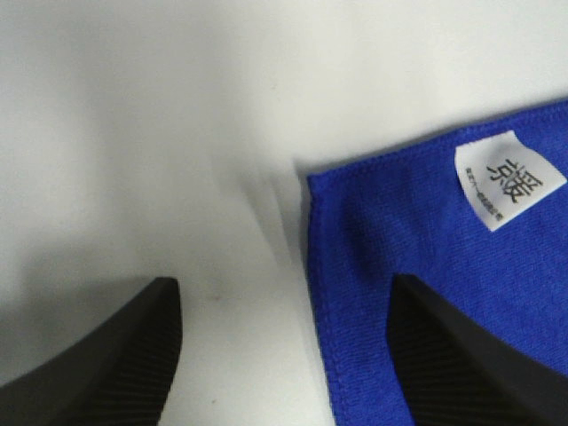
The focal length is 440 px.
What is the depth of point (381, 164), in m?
0.14
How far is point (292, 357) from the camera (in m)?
0.14
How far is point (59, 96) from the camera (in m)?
0.11
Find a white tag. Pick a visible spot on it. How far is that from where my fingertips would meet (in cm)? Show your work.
Where the fingertips would meet: at (282, 308), depth ≈ 12.1 cm
White tag: at (508, 180), depth ≈ 13.9 cm
Forward = object depth - fingertip depth = 13.9 - 12.1 = 1.8 cm
Right of the fingertips ≈ 7.1 cm
Down from the fingertips ≈ -3.6 cm
Distance = sqrt(forward^2 + right^2 + down^2) = sqrt(1.8^2 + 7.1^2 + (-3.6)^2) = 8.2 cm
